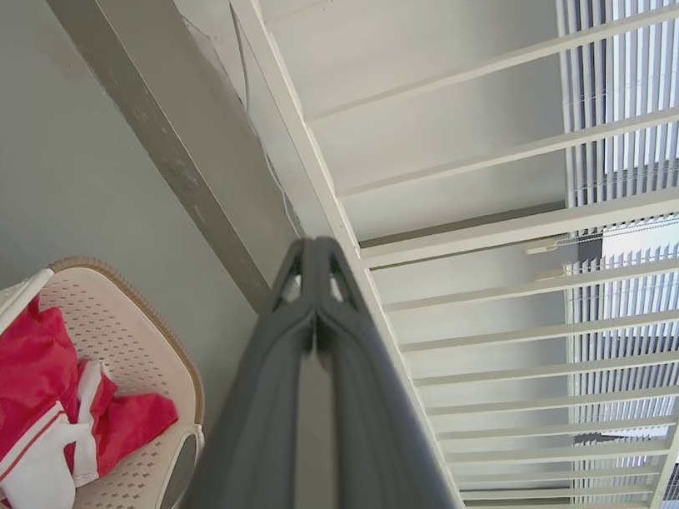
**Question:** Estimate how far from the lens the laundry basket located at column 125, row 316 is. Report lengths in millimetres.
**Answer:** 460 mm.

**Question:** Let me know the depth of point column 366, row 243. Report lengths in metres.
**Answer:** 1.290 m.

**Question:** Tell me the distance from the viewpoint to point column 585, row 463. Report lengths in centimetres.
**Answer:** 154.2 cm.

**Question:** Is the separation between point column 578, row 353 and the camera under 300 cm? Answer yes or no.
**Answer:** Yes.

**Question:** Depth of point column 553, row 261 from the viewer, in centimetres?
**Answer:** 113.0 cm.

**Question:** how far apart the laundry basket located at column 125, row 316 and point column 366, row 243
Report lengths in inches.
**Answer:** 35.5 in.

